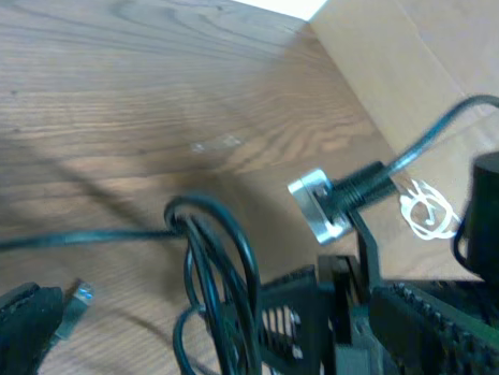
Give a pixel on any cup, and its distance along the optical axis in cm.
no cup in view

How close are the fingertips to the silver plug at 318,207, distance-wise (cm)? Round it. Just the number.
11

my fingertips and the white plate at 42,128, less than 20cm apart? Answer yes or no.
white plate not visible

